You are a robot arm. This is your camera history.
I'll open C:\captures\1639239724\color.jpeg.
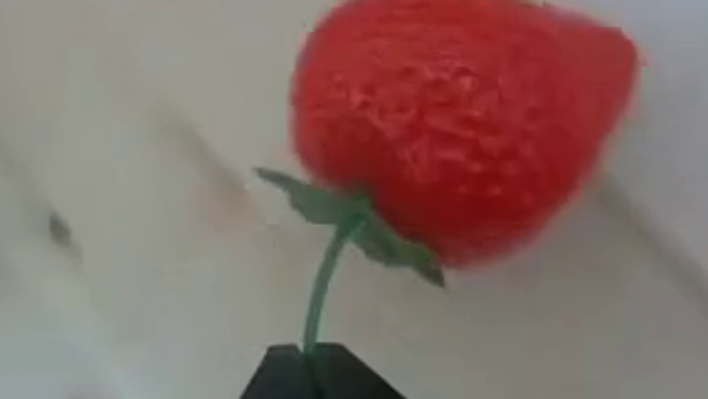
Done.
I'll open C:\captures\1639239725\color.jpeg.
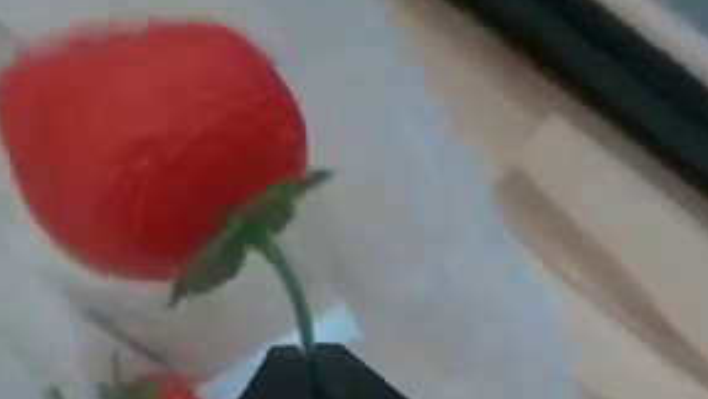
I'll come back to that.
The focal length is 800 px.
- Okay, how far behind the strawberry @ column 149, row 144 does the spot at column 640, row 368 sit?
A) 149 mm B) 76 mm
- A
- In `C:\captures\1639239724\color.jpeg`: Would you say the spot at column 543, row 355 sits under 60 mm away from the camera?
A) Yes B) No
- B
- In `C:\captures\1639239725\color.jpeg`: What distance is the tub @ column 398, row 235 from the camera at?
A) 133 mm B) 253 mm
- B
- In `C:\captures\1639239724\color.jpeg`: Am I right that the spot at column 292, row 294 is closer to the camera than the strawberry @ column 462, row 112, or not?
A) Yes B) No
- B
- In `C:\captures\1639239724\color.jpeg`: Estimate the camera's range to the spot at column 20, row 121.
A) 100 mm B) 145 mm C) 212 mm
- B
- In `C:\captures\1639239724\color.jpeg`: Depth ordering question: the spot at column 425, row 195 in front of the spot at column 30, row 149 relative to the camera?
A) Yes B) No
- A
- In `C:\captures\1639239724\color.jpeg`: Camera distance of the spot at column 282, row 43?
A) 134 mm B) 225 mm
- A
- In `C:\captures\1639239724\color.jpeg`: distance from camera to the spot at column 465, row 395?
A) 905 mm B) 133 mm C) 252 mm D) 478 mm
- B
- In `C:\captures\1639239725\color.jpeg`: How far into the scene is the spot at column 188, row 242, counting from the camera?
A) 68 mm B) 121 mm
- B
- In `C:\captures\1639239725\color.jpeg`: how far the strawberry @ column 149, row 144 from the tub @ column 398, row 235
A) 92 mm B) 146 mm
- B
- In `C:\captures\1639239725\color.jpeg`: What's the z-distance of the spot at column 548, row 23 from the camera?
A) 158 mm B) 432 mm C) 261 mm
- C
